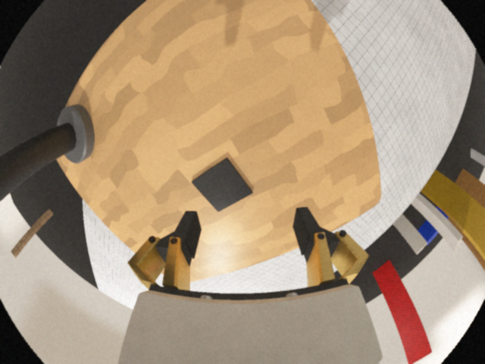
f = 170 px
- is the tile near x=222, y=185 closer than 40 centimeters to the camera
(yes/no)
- yes
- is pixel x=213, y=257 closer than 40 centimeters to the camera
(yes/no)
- yes
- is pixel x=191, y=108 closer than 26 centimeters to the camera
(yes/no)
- yes
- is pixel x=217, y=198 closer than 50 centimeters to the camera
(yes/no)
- yes
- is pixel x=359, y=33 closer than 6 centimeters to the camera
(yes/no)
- no
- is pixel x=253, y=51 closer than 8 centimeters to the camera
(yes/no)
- no
